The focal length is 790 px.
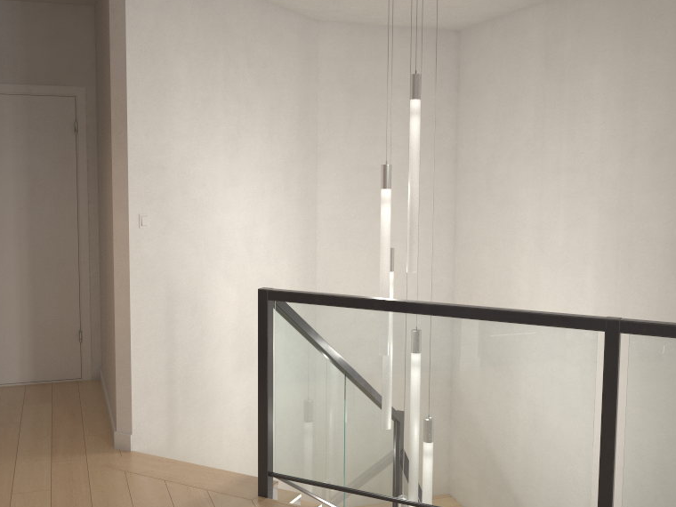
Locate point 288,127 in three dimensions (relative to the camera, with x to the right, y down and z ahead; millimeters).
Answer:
(-362, -921, 5751)

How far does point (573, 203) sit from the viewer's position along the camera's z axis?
5164 mm

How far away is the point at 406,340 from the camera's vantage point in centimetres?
341

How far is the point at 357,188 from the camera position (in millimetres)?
6343

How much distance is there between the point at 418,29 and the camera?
6380mm

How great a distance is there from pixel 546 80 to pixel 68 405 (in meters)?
3.87

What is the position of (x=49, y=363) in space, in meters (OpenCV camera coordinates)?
(-2.09, 0.80, 5.67)

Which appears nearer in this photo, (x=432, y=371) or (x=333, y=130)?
(x=432, y=371)

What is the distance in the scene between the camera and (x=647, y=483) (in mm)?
3044

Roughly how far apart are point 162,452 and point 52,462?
0.66m

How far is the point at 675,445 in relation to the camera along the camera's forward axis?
9.80 feet

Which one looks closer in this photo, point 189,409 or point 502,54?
point 189,409

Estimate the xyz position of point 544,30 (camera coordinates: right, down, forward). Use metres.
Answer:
(1.41, -1.52, 5.39)

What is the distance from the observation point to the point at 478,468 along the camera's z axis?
10.9 feet

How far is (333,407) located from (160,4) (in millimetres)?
2419

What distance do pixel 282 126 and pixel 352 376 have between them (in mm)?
2631

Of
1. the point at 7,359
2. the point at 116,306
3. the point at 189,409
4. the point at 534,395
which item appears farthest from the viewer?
the point at 7,359

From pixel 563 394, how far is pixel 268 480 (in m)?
1.46

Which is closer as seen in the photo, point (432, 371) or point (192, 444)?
point (432, 371)

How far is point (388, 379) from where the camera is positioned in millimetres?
3460

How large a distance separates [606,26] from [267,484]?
10.9 feet

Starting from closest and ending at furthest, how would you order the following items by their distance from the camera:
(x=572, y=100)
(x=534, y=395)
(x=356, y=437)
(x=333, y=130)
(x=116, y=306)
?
(x=534, y=395), (x=356, y=437), (x=116, y=306), (x=572, y=100), (x=333, y=130)

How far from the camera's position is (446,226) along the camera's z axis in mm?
6650
